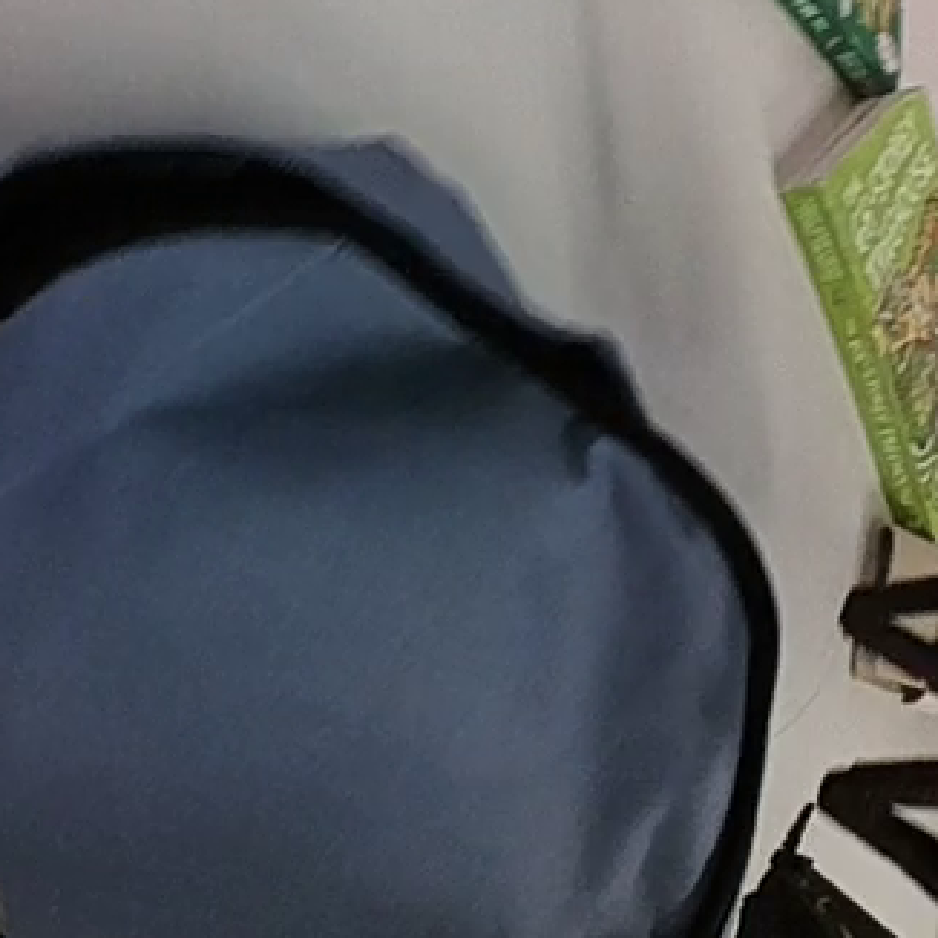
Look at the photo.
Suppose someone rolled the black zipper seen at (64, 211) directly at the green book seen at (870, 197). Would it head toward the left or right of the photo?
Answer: right
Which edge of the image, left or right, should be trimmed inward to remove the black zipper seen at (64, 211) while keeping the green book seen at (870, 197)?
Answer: left
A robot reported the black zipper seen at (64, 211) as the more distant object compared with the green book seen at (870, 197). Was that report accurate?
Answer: no
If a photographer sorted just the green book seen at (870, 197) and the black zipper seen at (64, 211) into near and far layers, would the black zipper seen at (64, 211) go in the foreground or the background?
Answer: the foreground
